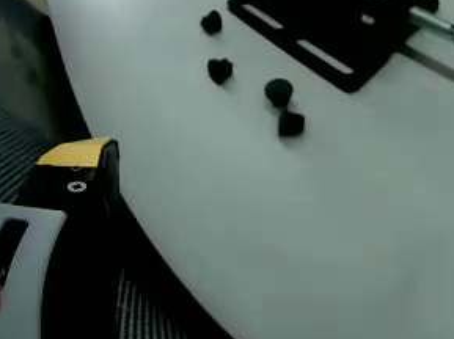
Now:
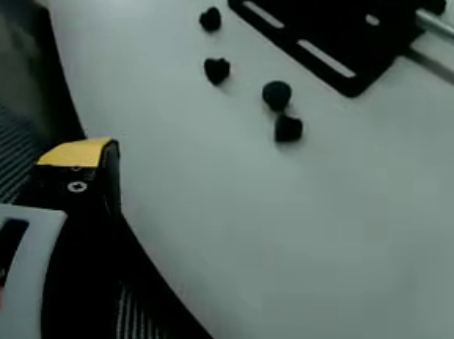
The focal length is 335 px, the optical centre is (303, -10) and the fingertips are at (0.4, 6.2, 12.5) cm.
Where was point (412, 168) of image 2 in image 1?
[410, 159]
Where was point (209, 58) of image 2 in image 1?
[212, 59]
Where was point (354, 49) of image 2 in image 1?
[351, 47]
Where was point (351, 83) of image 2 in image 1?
[349, 80]
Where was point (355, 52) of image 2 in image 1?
[352, 50]
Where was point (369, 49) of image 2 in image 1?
[366, 47]
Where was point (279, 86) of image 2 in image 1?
[281, 83]
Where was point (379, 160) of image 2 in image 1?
[378, 153]
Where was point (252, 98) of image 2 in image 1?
[254, 96]
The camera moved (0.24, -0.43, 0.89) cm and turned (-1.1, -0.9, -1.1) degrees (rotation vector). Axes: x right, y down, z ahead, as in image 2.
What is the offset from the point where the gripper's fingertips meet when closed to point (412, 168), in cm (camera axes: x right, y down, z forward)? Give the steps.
Same point in image 1: (410, 159)
Lens distortion: too large to triangulate
Depth by eye ~ 16.9 cm
Right of the camera ~ 6.4 cm
Down from the camera ~ 10.5 cm
From the fingertips = (right, down, depth) - fingertips = (6.4, 10.5, 16.9) - (0.4, 6.2, 12.5) = (6.0, 4.3, 4.4) cm
Between the fingers? no
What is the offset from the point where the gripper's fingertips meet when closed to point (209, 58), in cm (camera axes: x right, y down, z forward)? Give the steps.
Same point in image 1: (212, 59)
Lens distortion: small
Corrected for the turn = (212, 59) rotated by (1.1, 0.9, 1.1) degrees = (217, 50)
Disparity in x = 217 - 209 = 8 px, too small to triangulate
Depth by eye ~ 22.5 cm
Right of the camera ~ -6.6 cm
Down from the camera ~ 4.8 cm
From the fingertips = (right, down, depth) - fingertips = (-6.6, 4.8, 22.5) - (0.4, 6.2, 12.5) = (-7.0, -1.4, 10.0) cm
Between the fingers? no
